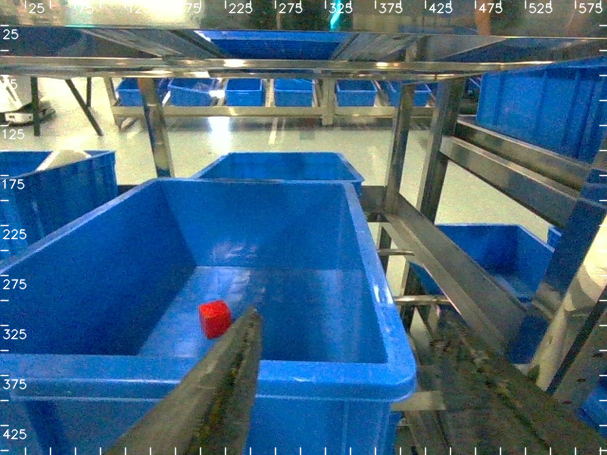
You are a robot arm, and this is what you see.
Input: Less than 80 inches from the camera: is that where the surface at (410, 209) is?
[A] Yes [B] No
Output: A
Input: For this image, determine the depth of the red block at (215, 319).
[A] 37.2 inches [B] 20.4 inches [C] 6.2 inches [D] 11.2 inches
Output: B
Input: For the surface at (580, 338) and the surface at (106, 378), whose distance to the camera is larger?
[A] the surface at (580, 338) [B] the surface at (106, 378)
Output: A
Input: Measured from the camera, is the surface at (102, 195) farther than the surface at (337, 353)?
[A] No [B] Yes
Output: B
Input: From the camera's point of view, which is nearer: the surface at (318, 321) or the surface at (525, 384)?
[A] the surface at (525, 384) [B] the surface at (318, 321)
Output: A
